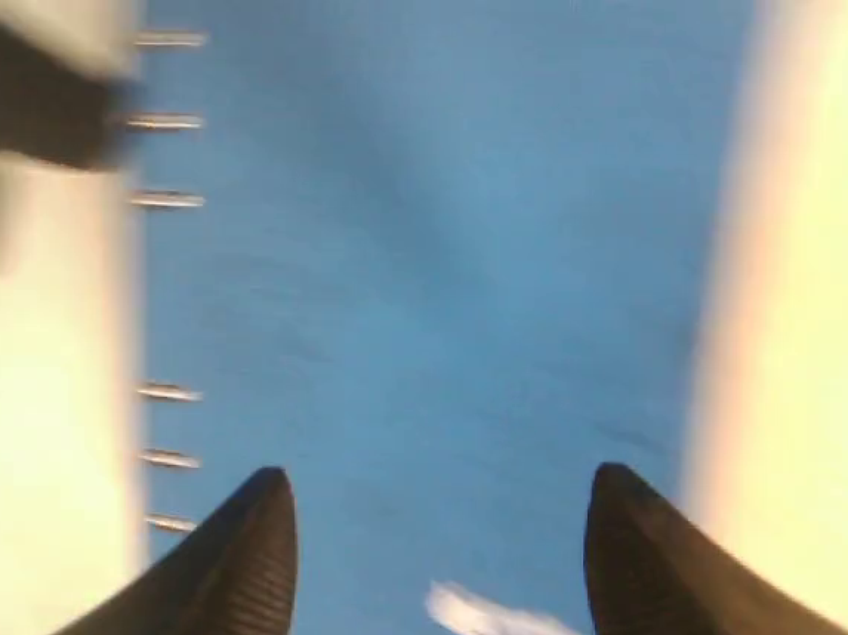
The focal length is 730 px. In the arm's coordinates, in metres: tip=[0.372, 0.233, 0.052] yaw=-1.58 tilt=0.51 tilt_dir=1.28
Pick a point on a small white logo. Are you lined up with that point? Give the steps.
Small white logo: pixel (506, 626)
Spot straight below the gripper: (546, 418)
Offset right in the image ≈ -0.007 m
Offset up in the image ≈ -0.058 m
Image right, in the arm's axes = (cos(yaw), sin(yaw)) = (cos(-1.58), sin(-1.58)) = (-0.009, -1.000)
Image up, in the arm's axes = (-sin(yaw), cos(yaw)) = (1.000, -0.009)
Move = offset right · image right + offset up · image up = -0.007 · (-0.009, -1.000) + (-0.058) · (1.000, -0.009) = (-0.058, 0.008) m
New position = tip + move = (0.372, 0.233) + (-0.058, 0.008) = (0.314, 0.241) m
Length of the move = √((-0.058)² + 0.008²) = 0.059 m
Lined up (within 0.02 m)? 0.059 ≥ 0.02, so no
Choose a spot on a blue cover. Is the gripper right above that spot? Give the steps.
Blue cover: pixel (440, 267)
Spot straight below the gripper: (546, 418)
Offset right in the image ≈ -0.028 m
Offset up in the image ≈ 0.033 m
Image right, in the arm's axes = (cos(yaw), sin(yaw)) = (cos(-1.58), sin(-1.58)) = (-0.009, -1.000)
Image up, in the arm's axes = (-sin(yaw), cos(yaw)) = (1.000, -0.009)
Move = offset right · image right + offset up · image up = -0.028 · (-0.009, -1.000) + 0.033 · (1.000, -0.009) = (0.033, 0.028) m
New position = tip + move = (0.372, 0.233) + (0.033, 0.028) = (0.405, 0.261) m
Length of the move = √(0.033² + 0.028²) = 0.043 m
Lined up (within 0.02 m)? 0.043 ≥ 0.02, so no
